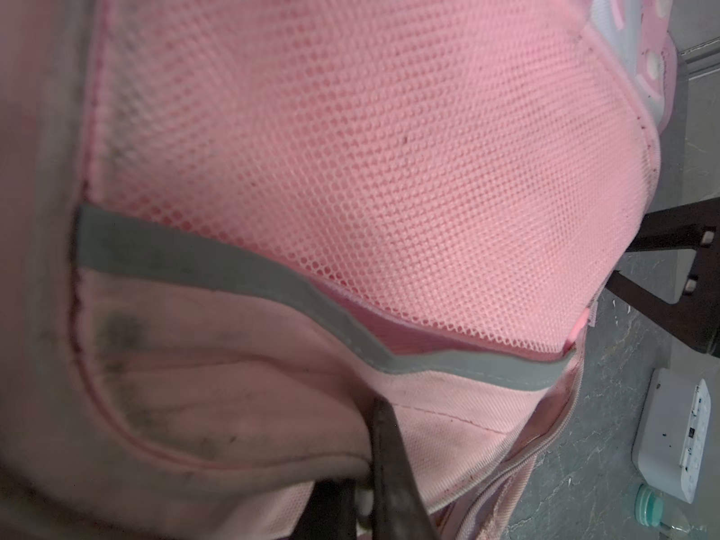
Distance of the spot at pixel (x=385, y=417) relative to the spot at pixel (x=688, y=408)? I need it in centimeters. 52.5 cm
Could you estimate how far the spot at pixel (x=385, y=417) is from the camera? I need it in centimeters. 8.8 cm
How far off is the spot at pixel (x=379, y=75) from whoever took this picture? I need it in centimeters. 6.1 cm
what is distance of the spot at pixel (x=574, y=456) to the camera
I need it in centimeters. 30.2 cm
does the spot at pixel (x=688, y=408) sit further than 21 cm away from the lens Yes
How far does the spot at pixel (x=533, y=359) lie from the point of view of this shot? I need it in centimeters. 10.6 cm
